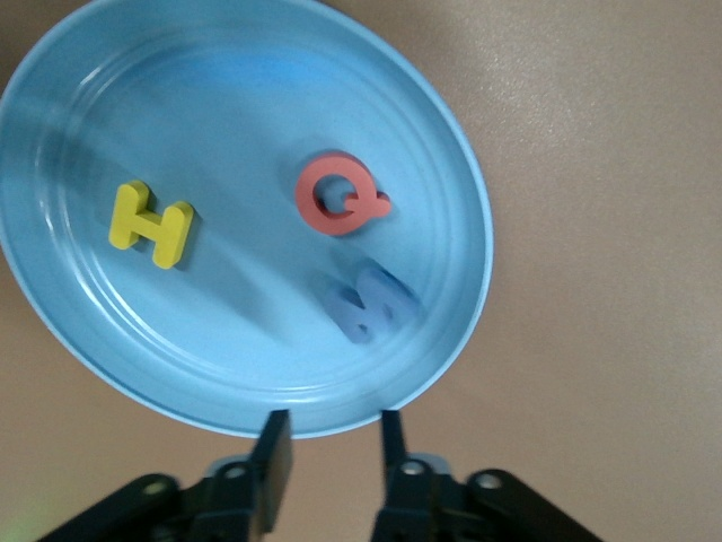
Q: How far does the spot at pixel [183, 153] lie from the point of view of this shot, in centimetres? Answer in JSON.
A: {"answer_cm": 17.4}
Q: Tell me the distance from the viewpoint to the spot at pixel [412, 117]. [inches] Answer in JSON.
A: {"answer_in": 6.2}
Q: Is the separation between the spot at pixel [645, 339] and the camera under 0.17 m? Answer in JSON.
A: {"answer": false}
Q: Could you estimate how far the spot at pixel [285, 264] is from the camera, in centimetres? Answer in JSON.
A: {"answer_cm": 19.6}
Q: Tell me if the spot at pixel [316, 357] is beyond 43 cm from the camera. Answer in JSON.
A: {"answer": false}
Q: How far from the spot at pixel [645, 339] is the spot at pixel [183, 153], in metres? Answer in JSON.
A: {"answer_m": 0.230}
